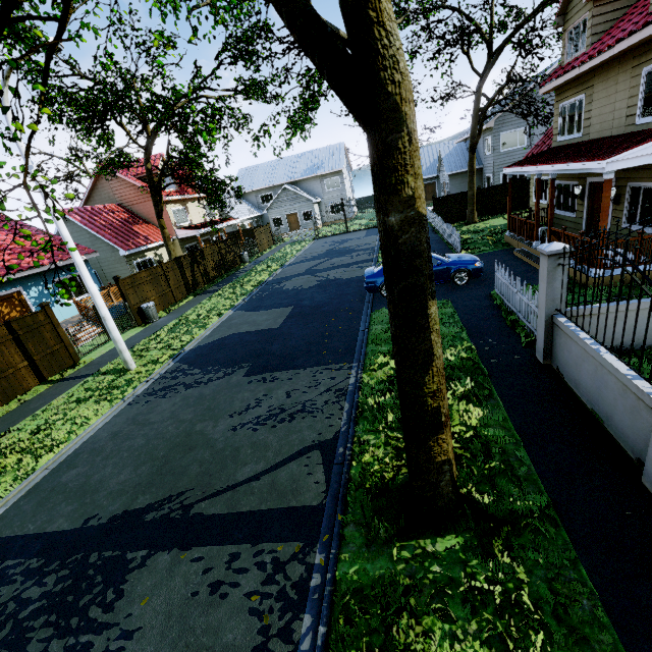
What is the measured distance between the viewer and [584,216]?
1288 centimetres

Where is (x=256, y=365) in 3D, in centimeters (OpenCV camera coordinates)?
(-214, 120, 1001)

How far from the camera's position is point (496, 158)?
27297 millimetres

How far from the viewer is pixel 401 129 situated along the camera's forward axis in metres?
2.87

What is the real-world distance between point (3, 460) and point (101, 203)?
24.8 metres

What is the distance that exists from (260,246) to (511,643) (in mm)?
32298

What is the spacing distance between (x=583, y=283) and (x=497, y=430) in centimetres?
731

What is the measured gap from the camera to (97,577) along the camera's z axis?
473 cm

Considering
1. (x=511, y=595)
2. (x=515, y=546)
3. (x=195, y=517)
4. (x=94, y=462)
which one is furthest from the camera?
(x=94, y=462)

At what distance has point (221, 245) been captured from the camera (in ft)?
82.8

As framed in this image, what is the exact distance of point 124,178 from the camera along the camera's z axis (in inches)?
976

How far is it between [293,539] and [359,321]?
25.7 ft

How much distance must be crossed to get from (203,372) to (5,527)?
17.3 feet

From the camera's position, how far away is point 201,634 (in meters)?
3.82

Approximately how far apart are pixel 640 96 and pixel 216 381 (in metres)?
14.8

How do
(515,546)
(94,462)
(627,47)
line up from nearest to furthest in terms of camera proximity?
1. (515,546)
2. (94,462)
3. (627,47)

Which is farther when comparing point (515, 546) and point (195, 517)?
point (195, 517)

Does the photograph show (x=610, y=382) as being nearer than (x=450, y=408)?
Yes

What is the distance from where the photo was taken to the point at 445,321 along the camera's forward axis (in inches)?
385

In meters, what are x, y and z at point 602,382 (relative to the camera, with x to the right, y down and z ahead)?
(4.33, 0.88, 5.10)

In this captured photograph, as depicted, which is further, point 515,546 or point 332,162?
point 332,162

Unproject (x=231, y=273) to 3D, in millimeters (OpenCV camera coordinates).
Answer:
(-7240, -4031, 25047)

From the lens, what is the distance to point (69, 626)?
13.8 feet
